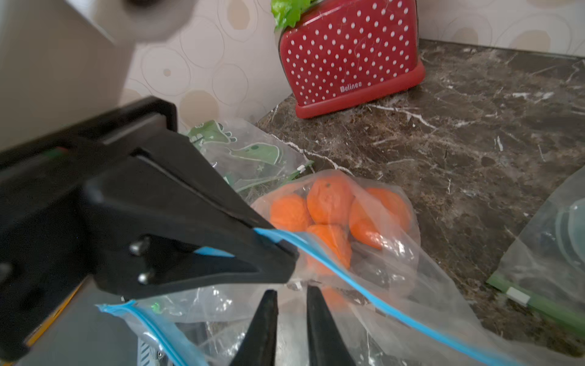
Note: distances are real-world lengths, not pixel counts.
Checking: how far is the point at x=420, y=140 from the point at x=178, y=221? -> 392 mm
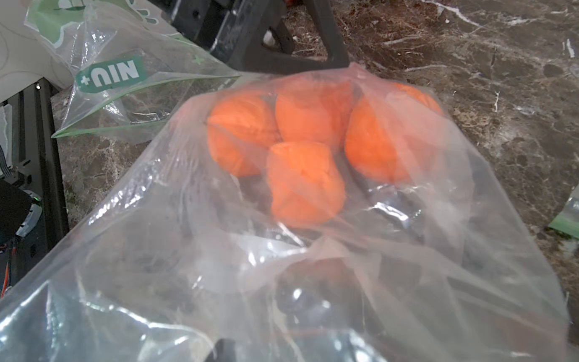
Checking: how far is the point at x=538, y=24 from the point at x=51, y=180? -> 590 mm
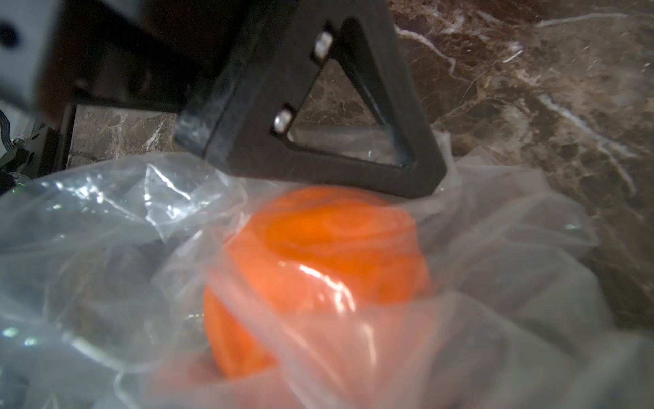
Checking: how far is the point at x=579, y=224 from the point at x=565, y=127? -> 50 mm
